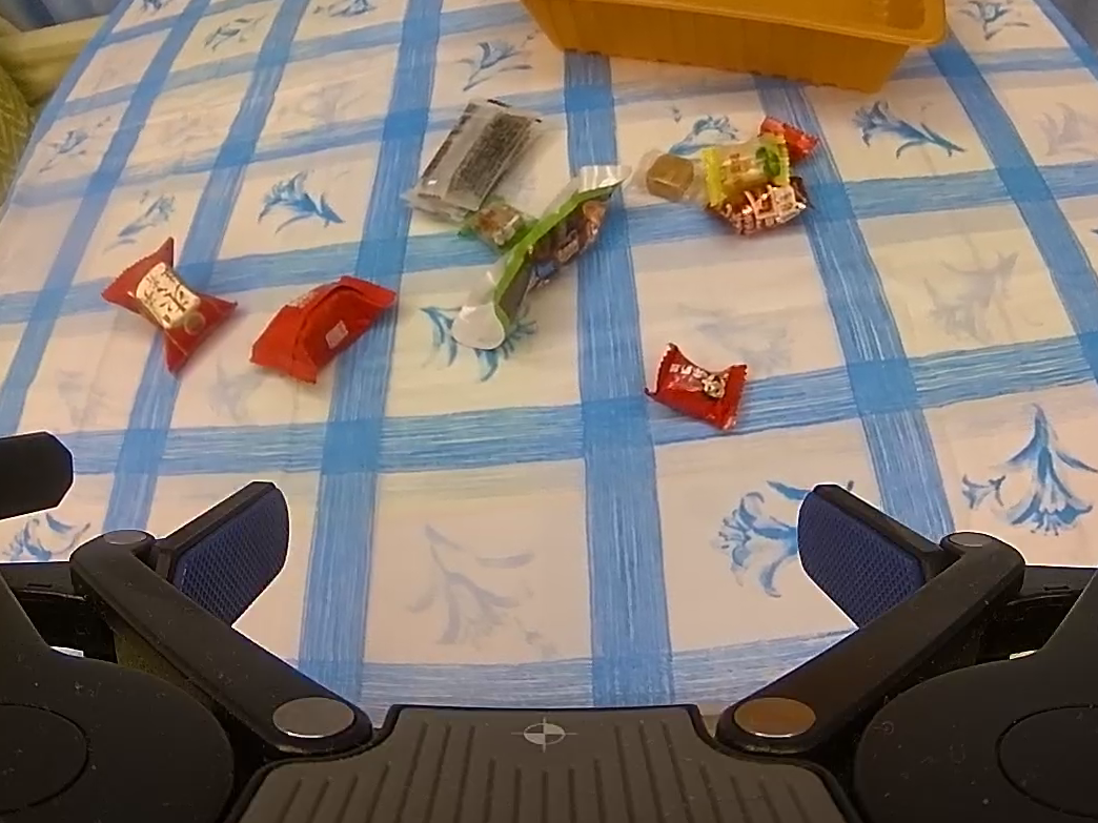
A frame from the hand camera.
Distance (the small red candy near (698, 383), the orange tray near (756, 39)): 0.222 metres
the blue-and-white checked tablecloth near (630, 501) camera distance: 0.307 metres
the dark grey packet near (480, 157) depth: 0.419 metres
the tiny green candy near (501, 223) depth: 0.393 metres
depth to the long green-and-white wrapper near (535, 260): 0.358 metres
the plain red packet near (322, 328) tip-to-tip length: 0.063 metres
